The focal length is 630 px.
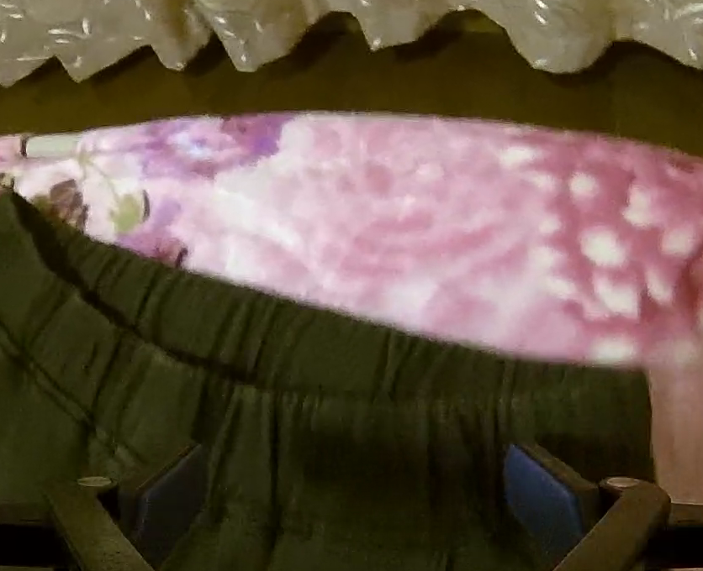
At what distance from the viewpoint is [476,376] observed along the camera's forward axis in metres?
0.198

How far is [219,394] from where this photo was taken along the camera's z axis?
22.0 centimetres

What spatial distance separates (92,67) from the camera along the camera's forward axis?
3.726 ft

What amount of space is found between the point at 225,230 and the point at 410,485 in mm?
141

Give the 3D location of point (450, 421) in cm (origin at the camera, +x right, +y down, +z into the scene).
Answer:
(3.1, 4.2, 18.9)

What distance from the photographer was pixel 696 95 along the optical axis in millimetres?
824

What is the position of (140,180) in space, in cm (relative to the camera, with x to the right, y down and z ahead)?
(-10.7, -5.4, 30.3)

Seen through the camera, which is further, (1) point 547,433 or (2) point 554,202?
(2) point 554,202

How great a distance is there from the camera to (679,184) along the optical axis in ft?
0.731

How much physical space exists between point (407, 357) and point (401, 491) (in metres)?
0.047

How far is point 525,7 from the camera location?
76.3cm

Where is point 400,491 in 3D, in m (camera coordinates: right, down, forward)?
(0.015, 0.063, 0.185)

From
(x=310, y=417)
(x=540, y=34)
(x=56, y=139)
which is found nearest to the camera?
(x=310, y=417)

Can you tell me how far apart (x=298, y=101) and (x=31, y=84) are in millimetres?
700

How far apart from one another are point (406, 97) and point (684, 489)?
852 mm

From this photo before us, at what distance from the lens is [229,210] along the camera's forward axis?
275 mm

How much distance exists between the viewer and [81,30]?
1.047 m

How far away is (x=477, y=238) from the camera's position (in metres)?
0.233

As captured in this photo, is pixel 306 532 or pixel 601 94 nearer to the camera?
pixel 306 532

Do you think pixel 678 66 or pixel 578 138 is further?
pixel 678 66

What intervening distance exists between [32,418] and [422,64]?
87.0 centimetres

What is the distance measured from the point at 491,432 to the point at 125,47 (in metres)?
1.137

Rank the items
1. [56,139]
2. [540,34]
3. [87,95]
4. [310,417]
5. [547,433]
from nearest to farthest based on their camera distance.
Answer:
[547,433] → [310,417] → [56,139] → [540,34] → [87,95]
